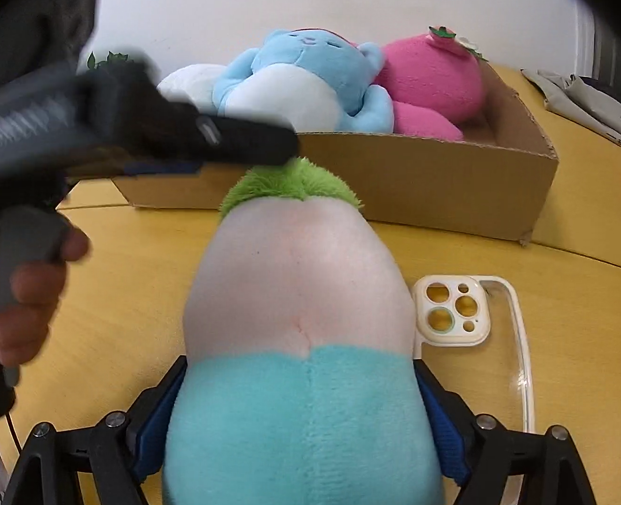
[INFO] distance from camera to the surface at (148, 354): 183 millimetres
[INFO] distance from camera to the surface at (438, 174): 168 millimetres
[INFO] distance from camera to the surface at (353, 315): 86 millimetres
[INFO] distance from camera to the surface at (373, 395): 70 millimetres
[INFO] distance from camera to the surface at (164, 252): 256 millimetres
[INFO] distance from camera to the surface at (165, 82): 267 millimetres
